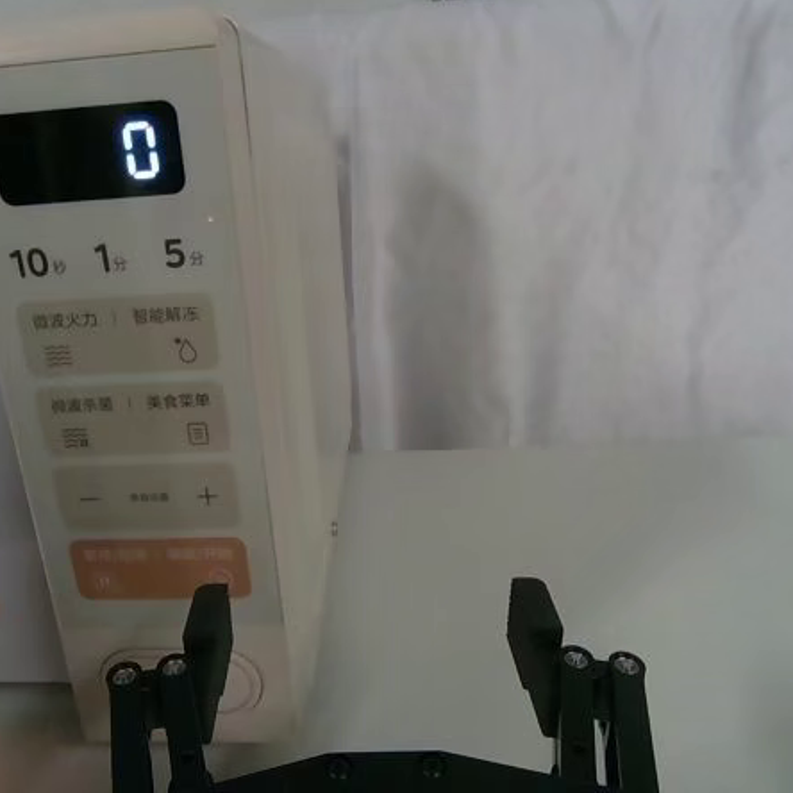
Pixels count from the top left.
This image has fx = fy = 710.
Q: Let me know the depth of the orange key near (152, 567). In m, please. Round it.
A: The depth is 0.23 metres.
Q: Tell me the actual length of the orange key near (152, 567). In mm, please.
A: Best guess, 58 millimetres.
